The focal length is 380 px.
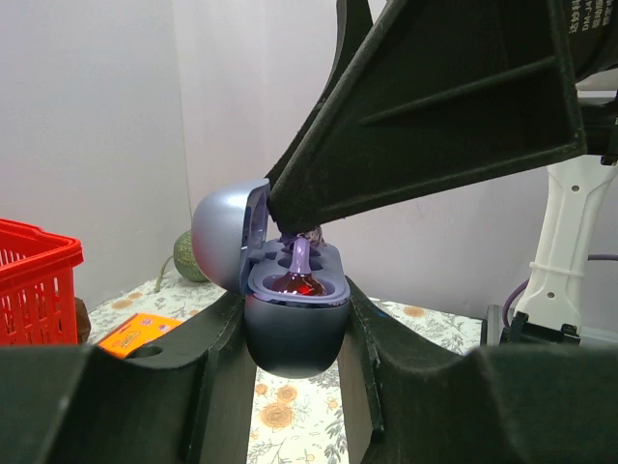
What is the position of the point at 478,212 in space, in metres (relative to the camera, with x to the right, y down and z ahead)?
(0.332, -0.044, 0.708)

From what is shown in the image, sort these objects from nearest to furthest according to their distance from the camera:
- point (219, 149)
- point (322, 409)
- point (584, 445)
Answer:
point (584, 445)
point (322, 409)
point (219, 149)

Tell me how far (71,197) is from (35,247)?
0.29m

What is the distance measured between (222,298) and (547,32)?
0.11 metres

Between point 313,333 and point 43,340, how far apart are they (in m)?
0.45

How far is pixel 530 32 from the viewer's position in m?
0.09

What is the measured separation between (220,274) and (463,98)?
0.08 meters

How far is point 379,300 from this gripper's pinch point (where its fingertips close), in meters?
0.68

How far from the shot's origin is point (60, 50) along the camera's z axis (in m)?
0.65

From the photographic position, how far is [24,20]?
1.970 feet

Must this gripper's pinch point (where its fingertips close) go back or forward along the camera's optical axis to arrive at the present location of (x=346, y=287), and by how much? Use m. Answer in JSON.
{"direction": "back", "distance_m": 0.048}

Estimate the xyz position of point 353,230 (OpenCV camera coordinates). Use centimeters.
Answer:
(11.4, -1.1, 82.8)

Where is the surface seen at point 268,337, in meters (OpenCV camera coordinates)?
(-0.008, 0.024, 0.091)

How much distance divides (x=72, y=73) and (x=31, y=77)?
0.07 metres

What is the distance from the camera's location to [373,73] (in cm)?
10.2

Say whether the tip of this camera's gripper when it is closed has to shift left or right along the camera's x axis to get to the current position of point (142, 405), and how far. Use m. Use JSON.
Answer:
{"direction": "left", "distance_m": 0.019}

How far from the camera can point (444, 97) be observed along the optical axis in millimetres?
101

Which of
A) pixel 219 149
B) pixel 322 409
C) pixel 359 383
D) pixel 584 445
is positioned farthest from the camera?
pixel 219 149

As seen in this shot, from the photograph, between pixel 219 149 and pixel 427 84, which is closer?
pixel 427 84

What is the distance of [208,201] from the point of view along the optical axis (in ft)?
0.30

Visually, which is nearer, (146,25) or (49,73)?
(49,73)

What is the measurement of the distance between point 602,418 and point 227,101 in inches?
36.12

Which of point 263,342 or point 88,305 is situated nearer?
point 263,342

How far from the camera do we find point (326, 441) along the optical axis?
459 millimetres

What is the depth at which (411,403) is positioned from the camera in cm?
5.1

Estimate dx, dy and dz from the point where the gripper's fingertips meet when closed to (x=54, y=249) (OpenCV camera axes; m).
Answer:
(-0.264, -0.003, 0.254)

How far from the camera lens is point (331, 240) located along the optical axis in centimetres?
85.9
